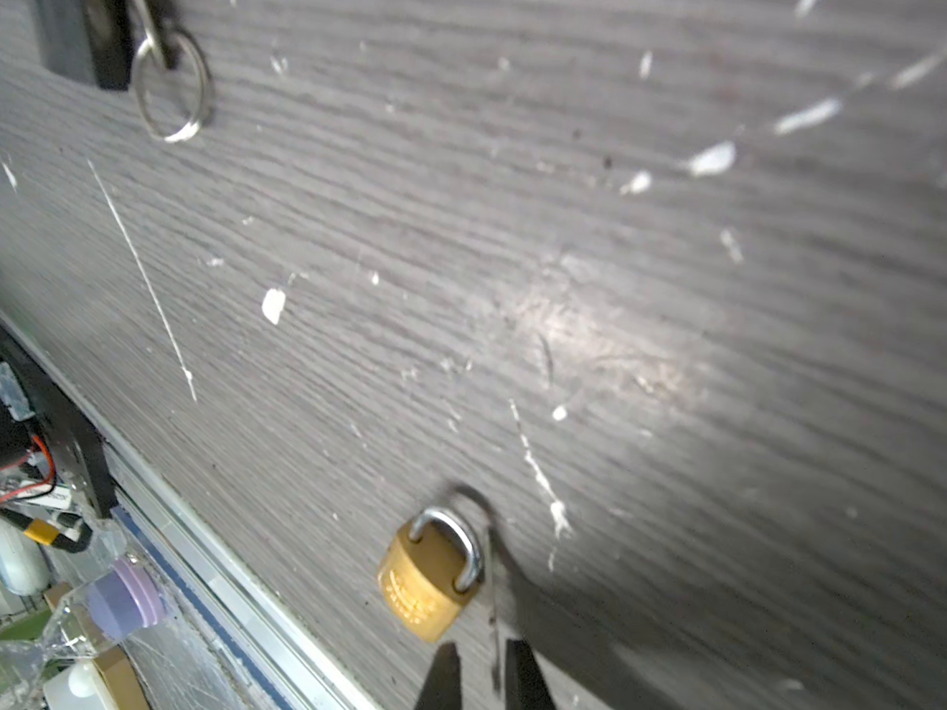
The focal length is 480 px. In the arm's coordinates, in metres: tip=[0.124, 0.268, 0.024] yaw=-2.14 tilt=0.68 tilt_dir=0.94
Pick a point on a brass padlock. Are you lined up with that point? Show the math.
Brass padlock: pixel (427, 575)
Spot straight below the gripper: (514, 624)
Error right in the picture ≈ -0.016 m
Error up in the picture ≈ 0.011 m
Picture right, in the arm's axes = (cos(yaw), sin(yaw)) = (cos(-2.14), sin(-2.14)) = (-0.539, -0.842)
Picture up, in the arm's axes = (-sin(yaw), cos(yaw)) = (0.842, -0.539)
Move = error right × picture right + error up × picture up = -0.016 × (-0.539, -0.842) + 0.011 × (0.842, -0.539) = (0.018, 0.008) m
New position = tip + move = (0.124, 0.268) + (0.018, 0.008) = (0.142, 0.276) m
Length of the move = √(0.018² + 0.008²) = 0.01970 m
Lined up (within 0.02 m)? 0.01970 < 0.02, so yes
